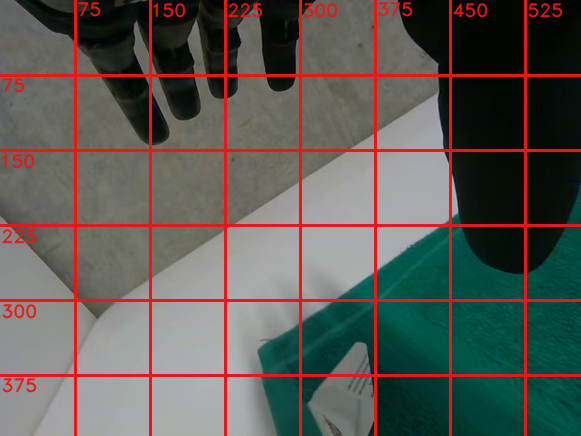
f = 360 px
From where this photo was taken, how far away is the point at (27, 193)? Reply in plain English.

The point at (27, 193) sits about 56.9 centimeters away.

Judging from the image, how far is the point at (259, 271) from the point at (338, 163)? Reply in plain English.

It's about 30.1 centimeters.

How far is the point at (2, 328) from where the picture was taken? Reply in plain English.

Roughly 43.3 centimeters from the viewpoint.

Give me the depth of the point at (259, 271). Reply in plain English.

42.1 centimeters or so.

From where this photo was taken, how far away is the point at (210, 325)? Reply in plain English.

Close to 36.7 centimeters.

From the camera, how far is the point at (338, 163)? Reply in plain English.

64.1 centimeters, roughly.

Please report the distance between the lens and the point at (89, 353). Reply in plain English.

Roughly 49.2 centimeters.

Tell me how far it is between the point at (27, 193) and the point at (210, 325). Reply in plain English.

roughly 42.5 centimeters

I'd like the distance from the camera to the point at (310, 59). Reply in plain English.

62.8 centimeters from the camera.

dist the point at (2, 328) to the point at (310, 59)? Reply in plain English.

Close to 60.2 centimeters.

